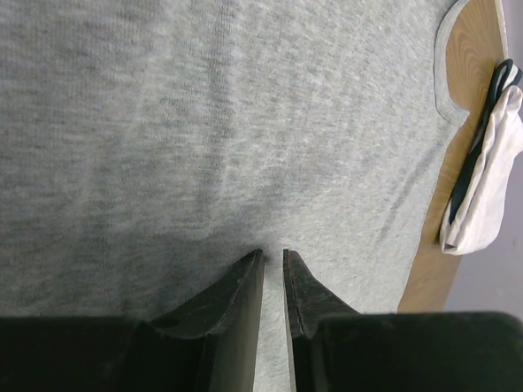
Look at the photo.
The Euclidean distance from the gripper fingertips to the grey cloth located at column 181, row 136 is 0.07 m.
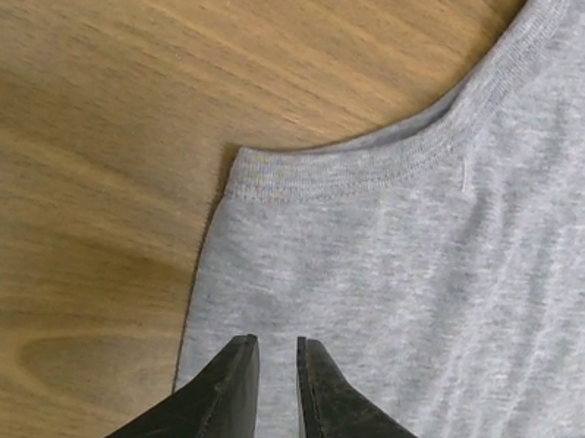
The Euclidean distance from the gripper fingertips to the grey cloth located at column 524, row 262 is 0.12 m.
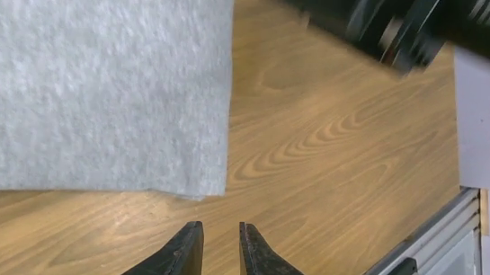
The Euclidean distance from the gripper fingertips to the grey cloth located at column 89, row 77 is 0.14 m.
